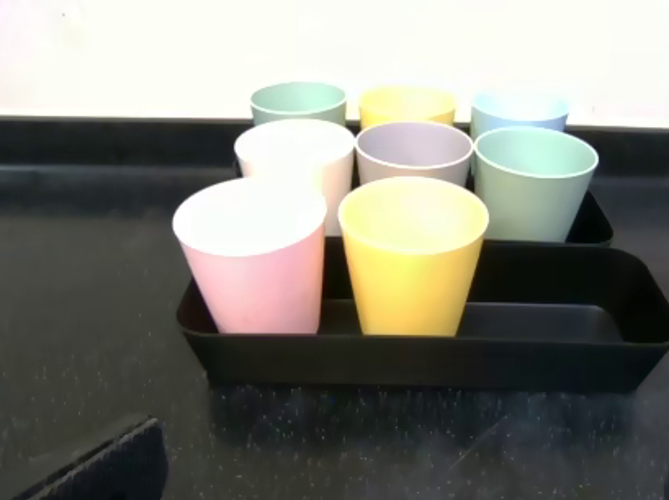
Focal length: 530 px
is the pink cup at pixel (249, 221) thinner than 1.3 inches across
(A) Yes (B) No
(B)
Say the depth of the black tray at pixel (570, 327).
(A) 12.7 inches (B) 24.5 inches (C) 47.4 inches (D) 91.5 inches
(A)
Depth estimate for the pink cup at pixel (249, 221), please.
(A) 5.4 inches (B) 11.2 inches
(B)
